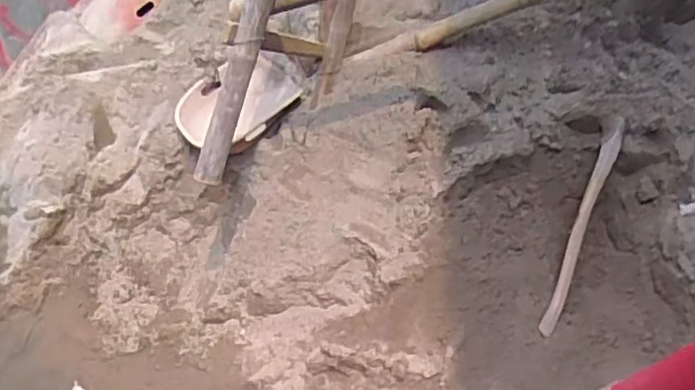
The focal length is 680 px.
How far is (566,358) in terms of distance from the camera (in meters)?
1.765

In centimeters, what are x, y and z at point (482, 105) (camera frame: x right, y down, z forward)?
(39.8, -26.5, 198.9)

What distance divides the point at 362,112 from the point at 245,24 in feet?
1.725

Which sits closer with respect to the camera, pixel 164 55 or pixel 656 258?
pixel 656 258

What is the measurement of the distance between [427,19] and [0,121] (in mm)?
1537

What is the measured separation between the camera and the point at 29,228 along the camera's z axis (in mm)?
2265

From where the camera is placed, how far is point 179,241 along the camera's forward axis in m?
2.292

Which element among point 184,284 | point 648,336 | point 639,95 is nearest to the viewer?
point 648,336

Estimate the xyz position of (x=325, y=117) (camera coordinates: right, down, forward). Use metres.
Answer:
(-0.066, -0.236, 2.057)

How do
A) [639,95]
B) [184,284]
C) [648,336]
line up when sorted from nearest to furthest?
[648,336]
[639,95]
[184,284]

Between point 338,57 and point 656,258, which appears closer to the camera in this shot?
point 656,258

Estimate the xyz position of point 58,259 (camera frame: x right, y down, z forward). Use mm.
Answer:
(-974, 217, 2282)

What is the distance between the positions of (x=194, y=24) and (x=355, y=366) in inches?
52.30

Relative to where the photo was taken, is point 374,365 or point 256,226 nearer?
point 374,365

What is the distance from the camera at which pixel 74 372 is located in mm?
2081

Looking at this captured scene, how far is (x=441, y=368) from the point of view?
1809 millimetres

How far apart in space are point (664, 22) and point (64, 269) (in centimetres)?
205.7

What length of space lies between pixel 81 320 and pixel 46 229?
33.4 centimetres

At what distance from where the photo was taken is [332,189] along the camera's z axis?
6.526 feet

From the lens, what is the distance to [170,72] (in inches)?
91.89

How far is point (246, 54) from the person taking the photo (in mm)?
1608

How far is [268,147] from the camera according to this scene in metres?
2.065

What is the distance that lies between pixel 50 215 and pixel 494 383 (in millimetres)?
1534
